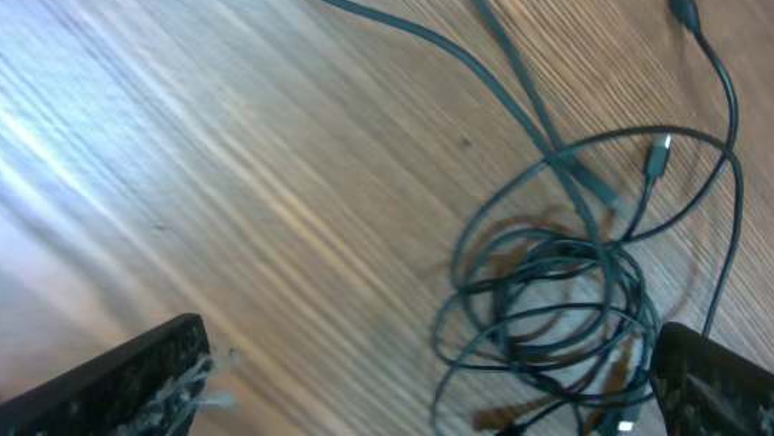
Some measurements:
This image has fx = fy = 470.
How far ahead of the fingertips is the plug located at (681, 0), measured along the gripper's pointing direction? 17.4 cm
Say whether the arm needs to shift left or right to align with the plug located at (681, 0). Right
